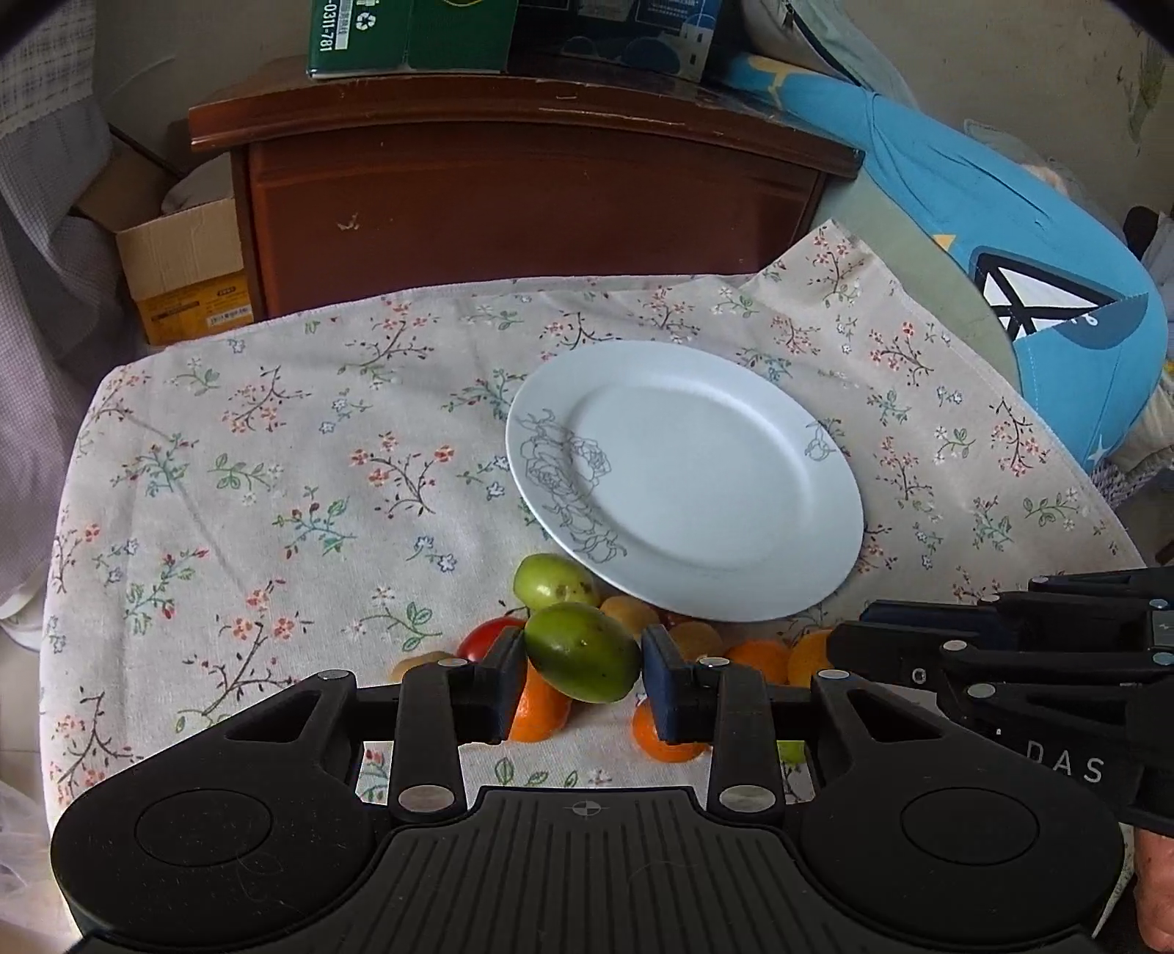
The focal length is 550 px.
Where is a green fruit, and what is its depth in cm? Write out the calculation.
Pixel: (577, 647)
Edges: (529, 620), (633, 683)
Apparent size = sqrt((633 - 529)^2 + (683 - 620)^2) = 122 px
True size: about 3.3 cm
Depth = focal length * true size / apparent size = 550 * 3.3 / 122 = 14.9 cm
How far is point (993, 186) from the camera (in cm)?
26.2
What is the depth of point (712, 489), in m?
0.294
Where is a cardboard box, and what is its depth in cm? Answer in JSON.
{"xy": [181, 263], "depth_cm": 34.0}
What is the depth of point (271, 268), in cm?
29.1
